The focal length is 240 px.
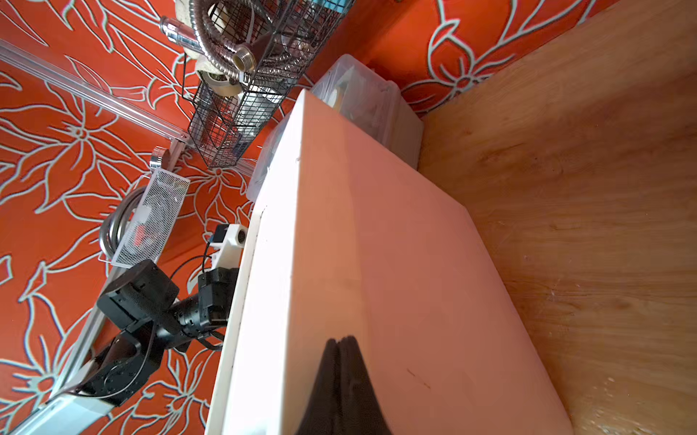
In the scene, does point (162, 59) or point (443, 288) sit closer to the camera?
point (443, 288)

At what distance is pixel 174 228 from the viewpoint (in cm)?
77.5

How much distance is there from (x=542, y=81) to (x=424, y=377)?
0.402 metres

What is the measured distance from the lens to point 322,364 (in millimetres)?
79

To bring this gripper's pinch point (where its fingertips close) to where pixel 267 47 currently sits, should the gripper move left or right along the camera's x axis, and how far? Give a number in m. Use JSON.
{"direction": "left", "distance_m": 0.084}

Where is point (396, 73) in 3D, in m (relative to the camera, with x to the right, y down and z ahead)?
(0.104, -0.251, 0.468)

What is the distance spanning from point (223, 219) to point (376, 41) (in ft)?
2.371

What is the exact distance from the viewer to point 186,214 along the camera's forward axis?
80.3 cm

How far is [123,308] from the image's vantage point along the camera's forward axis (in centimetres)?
34.4

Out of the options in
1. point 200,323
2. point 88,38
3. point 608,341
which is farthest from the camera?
point 88,38

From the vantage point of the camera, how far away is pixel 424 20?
381 millimetres

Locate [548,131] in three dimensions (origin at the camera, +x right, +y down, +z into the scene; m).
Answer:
(0.262, -0.097, 0.308)

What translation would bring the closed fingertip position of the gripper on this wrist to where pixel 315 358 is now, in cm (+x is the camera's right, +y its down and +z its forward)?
(-1.1, 0.1, -0.3)

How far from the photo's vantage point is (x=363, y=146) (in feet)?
0.693

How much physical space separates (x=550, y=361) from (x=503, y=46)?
41.1cm

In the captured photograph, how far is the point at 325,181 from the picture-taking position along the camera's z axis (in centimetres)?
15.1

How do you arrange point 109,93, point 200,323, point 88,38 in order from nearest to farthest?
point 200,323 → point 88,38 → point 109,93

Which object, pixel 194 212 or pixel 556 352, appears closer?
pixel 556 352

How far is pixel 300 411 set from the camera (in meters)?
0.079

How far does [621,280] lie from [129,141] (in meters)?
1.049

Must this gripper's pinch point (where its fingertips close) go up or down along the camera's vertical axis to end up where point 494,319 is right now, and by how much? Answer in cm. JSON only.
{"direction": "down", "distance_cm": 3.9}

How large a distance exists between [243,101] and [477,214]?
37.3cm

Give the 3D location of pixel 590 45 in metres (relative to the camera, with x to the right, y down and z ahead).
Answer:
(0.311, -0.196, 0.304)

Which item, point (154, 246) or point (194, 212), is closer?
point (154, 246)

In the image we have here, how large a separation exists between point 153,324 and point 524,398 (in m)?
0.443

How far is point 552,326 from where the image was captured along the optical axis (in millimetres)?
242

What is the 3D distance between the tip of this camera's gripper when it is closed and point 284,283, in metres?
0.035
